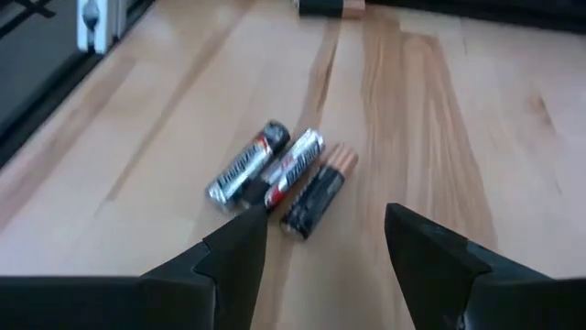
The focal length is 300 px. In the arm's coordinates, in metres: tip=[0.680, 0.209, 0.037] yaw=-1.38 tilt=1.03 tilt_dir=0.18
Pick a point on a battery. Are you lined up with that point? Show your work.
Battery: at (224, 191)
Where the gripper would land if lowered straight down: (320, 241)
Gap right in the picture: about -0.041 m
Gap up in the picture: about 0.015 m
Picture right, in the arm's axes = (cos(yaw), sin(yaw)) = (cos(-1.38), sin(-1.38)) = (0.190, -0.982)
Picture up, in the arm's axes = (-sin(yaw), cos(yaw)) = (0.982, 0.190)
Move = gap right * picture right + gap up * picture up = -0.041 * (0.190, -0.982) + 0.015 * (0.982, 0.190) = (0.007, 0.043) m
New position = tip + move = (0.680, 0.209) + (0.007, 0.043) = (0.687, 0.252) m
Distance to move = sqrt(0.007^2 + 0.043^2) = 0.044 m
Lined up (within 0.02 m)? 0.044 >= 0.02, so no
